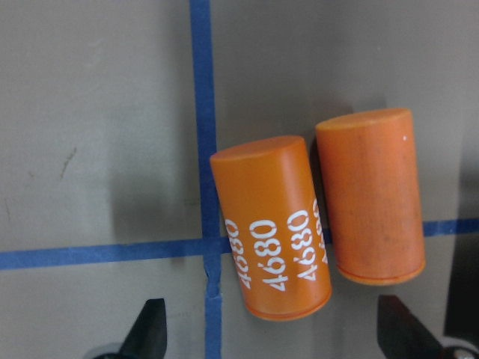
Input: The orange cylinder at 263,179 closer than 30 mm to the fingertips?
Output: no
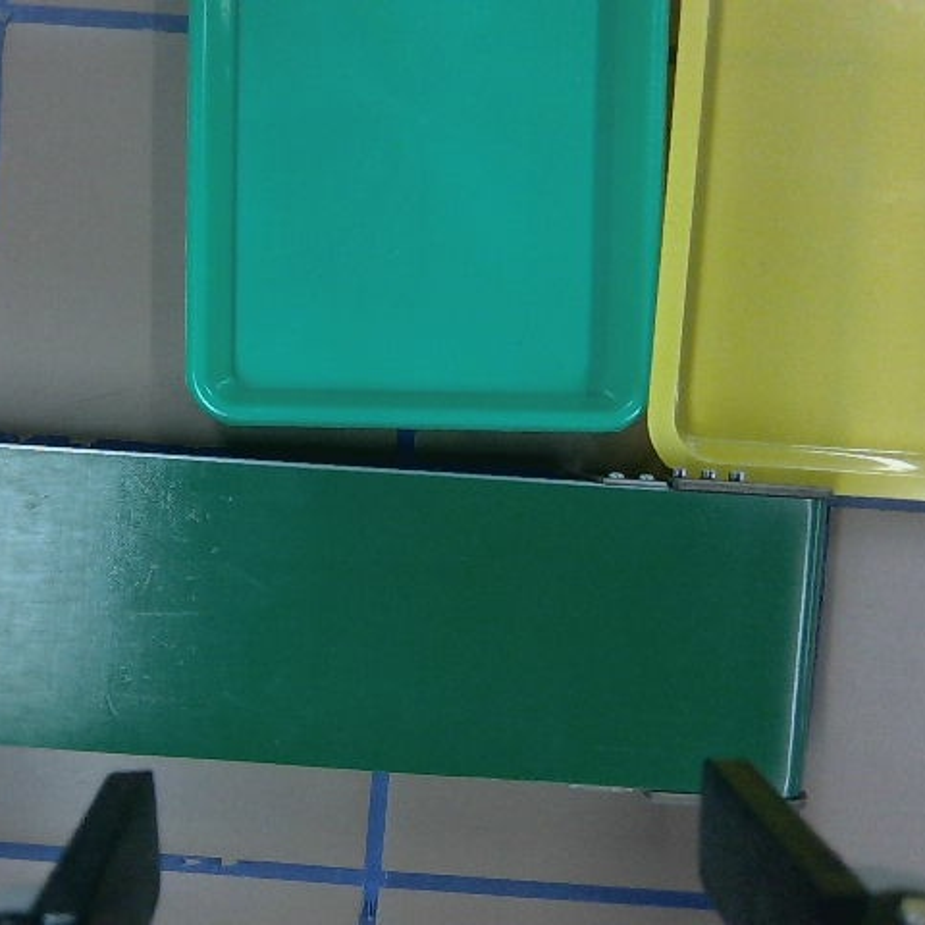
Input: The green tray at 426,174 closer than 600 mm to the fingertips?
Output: yes
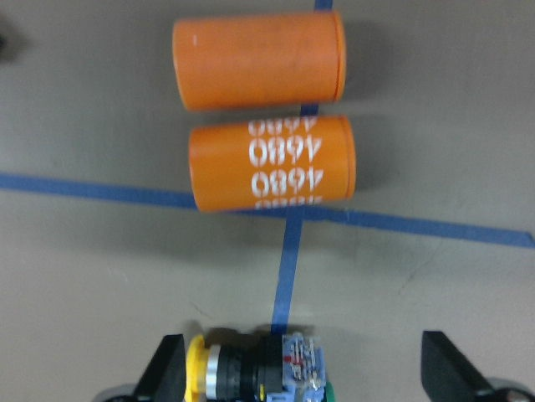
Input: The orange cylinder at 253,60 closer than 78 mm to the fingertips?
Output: no
